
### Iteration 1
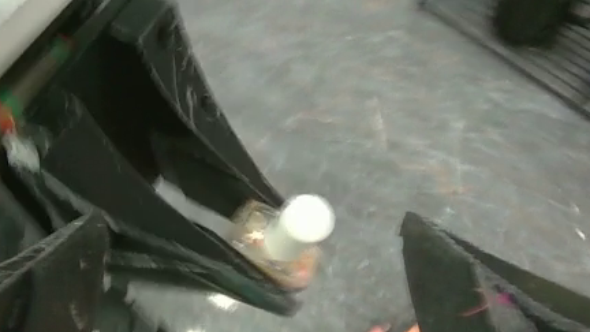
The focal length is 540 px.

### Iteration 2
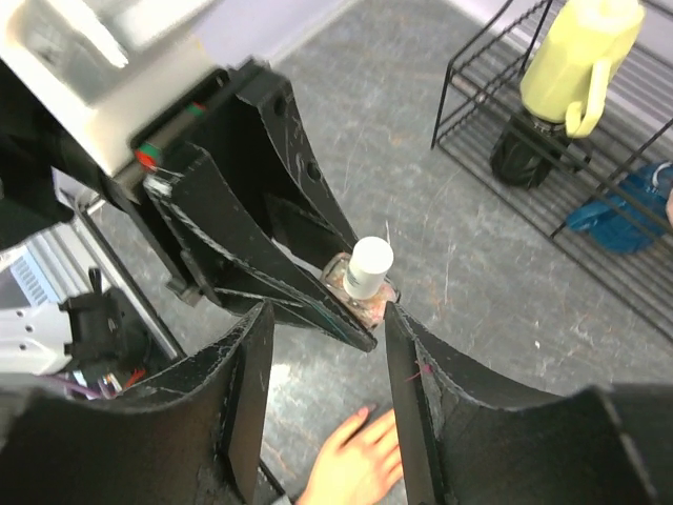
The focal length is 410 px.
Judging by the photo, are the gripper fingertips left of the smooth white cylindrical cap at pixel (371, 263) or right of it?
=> left
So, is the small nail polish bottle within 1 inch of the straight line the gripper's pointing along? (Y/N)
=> Y
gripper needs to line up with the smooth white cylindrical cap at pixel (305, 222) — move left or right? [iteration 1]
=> right
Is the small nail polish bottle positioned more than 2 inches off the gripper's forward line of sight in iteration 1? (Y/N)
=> N
